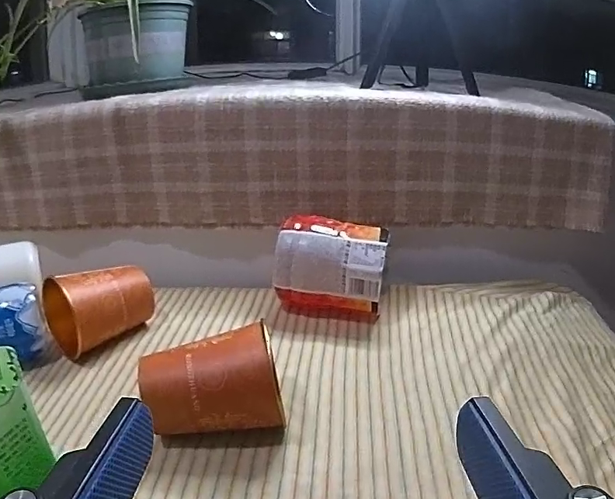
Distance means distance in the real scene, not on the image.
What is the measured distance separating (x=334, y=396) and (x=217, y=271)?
0.22m

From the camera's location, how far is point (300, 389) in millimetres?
334

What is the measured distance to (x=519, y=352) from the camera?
35.5 cm

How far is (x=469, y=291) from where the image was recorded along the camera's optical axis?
45.0 centimetres

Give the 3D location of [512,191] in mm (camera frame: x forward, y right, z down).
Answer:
(459, 210, -62)

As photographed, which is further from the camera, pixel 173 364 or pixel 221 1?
pixel 221 1

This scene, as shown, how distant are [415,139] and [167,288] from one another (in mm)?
290

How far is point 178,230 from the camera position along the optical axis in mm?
483

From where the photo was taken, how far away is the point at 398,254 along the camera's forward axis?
0.49 metres

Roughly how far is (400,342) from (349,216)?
0.14 meters

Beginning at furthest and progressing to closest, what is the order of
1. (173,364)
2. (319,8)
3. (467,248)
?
(319,8) → (467,248) → (173,364)

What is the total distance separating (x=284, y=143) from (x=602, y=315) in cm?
45.0

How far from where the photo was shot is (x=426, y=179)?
0.46 m

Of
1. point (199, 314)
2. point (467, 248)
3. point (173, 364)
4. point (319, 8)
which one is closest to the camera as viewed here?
point (173, 364)

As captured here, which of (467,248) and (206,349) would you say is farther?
(467,248)

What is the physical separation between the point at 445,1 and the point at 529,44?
2.754 ft

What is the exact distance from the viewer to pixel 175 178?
45.8 centimetres

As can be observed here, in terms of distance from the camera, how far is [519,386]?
0.32 metres

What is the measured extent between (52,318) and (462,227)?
0.41 meters

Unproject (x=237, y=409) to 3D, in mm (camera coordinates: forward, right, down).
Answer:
(265, -41, 92)

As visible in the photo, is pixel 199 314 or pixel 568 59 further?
pixel 568 59

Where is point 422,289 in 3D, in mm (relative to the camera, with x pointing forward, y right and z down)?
(463, 113, 39)

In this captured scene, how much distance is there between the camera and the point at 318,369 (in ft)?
1.18
